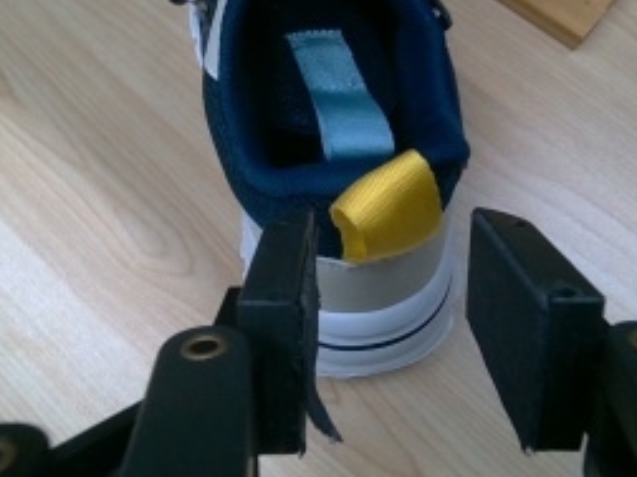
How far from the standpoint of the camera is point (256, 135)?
0.505 feet

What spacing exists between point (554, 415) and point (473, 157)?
0.17 metres

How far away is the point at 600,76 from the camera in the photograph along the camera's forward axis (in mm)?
241

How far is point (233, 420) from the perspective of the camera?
0.193 feet

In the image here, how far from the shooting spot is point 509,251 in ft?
0.28

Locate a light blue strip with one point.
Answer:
[337,97]

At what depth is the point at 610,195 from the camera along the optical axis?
0.744 ft

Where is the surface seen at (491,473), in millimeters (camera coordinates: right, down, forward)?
(63, 86, 201)

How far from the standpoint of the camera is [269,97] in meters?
0.17

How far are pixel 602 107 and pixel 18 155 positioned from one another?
0.846ft

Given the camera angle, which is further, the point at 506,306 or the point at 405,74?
the point at 405,74

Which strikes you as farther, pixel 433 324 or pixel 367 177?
pixel 433 324

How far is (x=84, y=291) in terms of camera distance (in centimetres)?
22.5

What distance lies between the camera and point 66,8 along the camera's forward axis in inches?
10.30

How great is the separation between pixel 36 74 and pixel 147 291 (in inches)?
4.60

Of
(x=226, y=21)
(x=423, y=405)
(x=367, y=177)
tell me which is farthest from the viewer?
(x=423, y=405)

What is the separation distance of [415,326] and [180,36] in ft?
0.57

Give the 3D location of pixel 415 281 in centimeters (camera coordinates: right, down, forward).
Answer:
(3.0, 1.3, 16.8)
